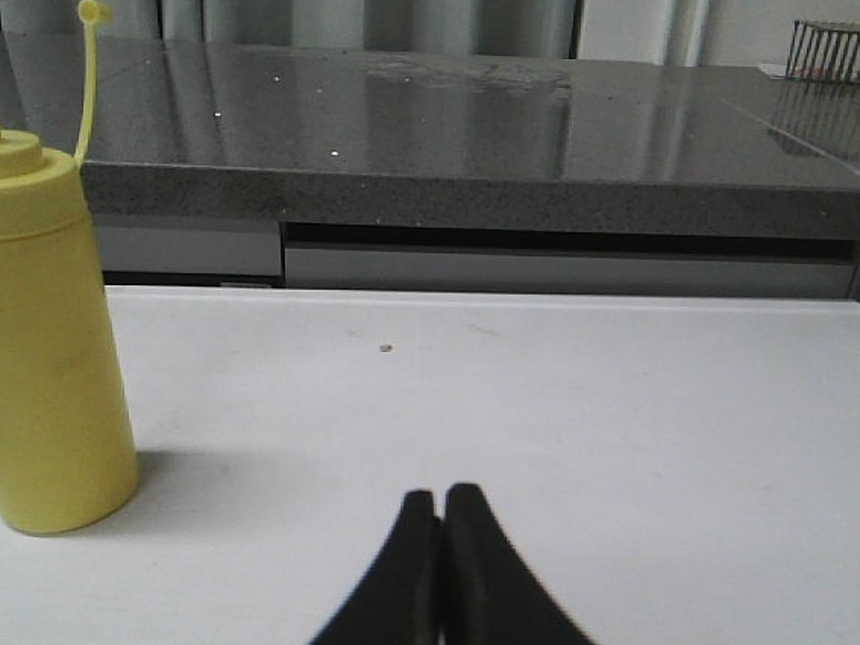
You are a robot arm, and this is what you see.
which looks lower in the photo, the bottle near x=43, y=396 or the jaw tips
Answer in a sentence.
The jaw tips are lower in the photo.

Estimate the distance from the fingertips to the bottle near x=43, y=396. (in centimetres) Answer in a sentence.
The bottle near x=43, y=396 is located 25.7 centimetres from the end effector's fingertips.

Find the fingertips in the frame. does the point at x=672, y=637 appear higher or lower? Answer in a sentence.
The point at x=672, y=637 is lower in the frame.

